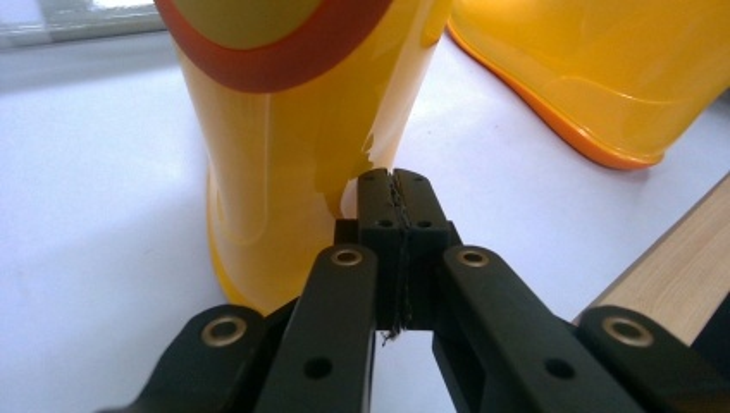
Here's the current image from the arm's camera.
[request] What is the depth value of the spot at (66,389) in cm? Just the number.
[reply] 12.1
[request] Check if the spot at (400,369) is closer to camera than the spot at (587,324). Write 1 for yes and 0 for no.
[reply] 0
[request] Distance from camera: which is greater, the spot at (674,393) or the spot at (420,345)?
[reply] spot at (420,345)
[request] The spot at (119,329) or the spot at (193,215): which one is nearer the camera?
[reply] spot at (119,329)
